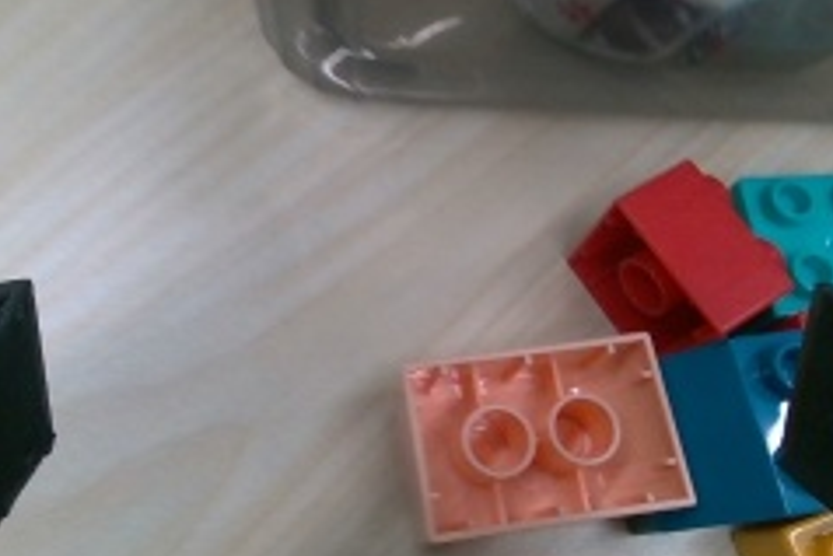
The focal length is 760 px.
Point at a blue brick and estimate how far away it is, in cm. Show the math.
Pixel: (729, 379)
Opposite edges: (705, 348), (726, 522)
Size in pixels = sqrt((726 - 705)**2 + (522 - 348)**2) = 175 px
Real size ~ 3.1 cm
Distance from the camera = focal length * real size / size in pixels = 760 * 3.1 / 175 = 13.5 cm
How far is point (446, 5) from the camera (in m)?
0.196
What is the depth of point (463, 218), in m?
0.178
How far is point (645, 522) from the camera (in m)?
0.147
